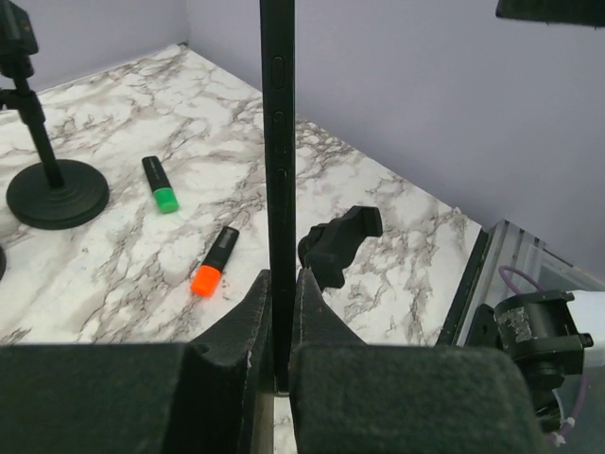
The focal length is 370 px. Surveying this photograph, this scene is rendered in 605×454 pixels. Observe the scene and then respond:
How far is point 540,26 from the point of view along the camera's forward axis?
0.479 m

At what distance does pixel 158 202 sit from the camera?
496 mm

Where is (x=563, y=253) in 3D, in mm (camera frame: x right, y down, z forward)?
(458, 39, 650)

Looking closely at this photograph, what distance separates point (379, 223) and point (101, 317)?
1.036 ft

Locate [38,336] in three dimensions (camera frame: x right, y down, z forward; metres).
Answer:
(-0.272, 0.106, 0.372)

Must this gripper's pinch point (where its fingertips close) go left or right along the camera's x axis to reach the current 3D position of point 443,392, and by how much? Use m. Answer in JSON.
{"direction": "right", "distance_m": 0.018}

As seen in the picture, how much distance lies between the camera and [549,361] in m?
0.355

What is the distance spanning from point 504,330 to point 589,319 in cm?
7.6

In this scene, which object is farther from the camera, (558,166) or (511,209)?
(511,209)

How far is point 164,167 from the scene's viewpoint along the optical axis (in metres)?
0.554

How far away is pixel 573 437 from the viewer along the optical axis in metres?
0.445

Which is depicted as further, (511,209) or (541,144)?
(511,209)

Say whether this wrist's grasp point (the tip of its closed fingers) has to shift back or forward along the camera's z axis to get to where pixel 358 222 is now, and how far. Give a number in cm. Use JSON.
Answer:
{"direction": "forward", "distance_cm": 13.5}

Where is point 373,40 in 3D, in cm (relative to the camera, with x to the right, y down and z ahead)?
(11.2, -31.3, 60.3)

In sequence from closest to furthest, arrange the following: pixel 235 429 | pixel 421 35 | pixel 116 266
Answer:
1. pixel 235 429
2. pixel 116 266
3. pixel 421 35

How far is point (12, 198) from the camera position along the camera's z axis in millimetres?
443

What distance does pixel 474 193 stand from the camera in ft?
2.192

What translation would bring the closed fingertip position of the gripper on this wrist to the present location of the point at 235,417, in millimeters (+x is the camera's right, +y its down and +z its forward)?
(-4, 10, -92)

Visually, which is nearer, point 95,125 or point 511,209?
point 95,125

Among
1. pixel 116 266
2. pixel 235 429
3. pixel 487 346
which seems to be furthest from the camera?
pixel 487 346

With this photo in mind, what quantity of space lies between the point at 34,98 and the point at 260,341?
0.425 m

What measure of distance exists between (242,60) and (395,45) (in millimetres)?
334

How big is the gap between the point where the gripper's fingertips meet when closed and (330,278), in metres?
0.097

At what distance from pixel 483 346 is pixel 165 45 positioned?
806 mm

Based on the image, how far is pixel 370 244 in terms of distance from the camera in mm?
564

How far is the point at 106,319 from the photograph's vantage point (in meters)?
0.399

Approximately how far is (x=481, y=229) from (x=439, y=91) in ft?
0.897
